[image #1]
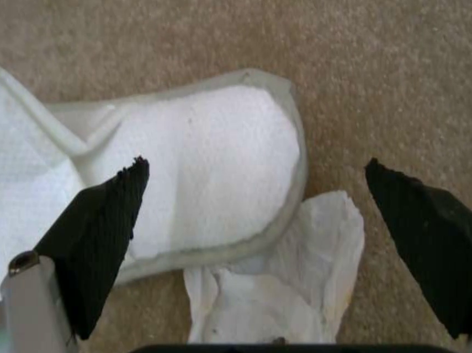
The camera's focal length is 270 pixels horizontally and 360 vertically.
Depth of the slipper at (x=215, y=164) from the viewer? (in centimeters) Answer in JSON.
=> {"answer_cm": 15.0}
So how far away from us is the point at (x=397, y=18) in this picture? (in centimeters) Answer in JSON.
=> {"answer_cm": 20.3}
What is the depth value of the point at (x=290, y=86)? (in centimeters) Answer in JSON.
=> {"answer_cm": 18.2}
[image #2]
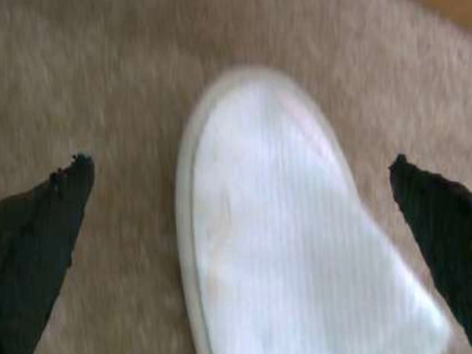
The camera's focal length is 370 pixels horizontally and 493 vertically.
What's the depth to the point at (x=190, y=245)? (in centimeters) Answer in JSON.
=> {"answer_cm": 17.9}
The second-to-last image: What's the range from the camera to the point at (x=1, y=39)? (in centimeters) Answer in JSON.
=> {"answer_cm": 23.8}
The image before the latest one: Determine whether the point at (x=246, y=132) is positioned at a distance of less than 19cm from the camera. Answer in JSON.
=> {"answer": true}
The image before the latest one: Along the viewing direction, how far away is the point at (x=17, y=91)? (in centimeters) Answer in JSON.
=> {"answer_cm": 14.6}
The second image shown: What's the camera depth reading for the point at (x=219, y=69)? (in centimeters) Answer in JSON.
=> {"answer_cm": 23.9}
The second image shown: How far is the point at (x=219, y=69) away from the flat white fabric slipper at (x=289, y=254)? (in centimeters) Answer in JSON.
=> {"answer_cm": 10.6}
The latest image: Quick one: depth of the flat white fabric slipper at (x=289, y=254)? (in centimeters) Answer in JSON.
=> {"answer_cm": 18.1}
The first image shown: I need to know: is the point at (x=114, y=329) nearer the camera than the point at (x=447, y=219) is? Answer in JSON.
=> {"answer": false}
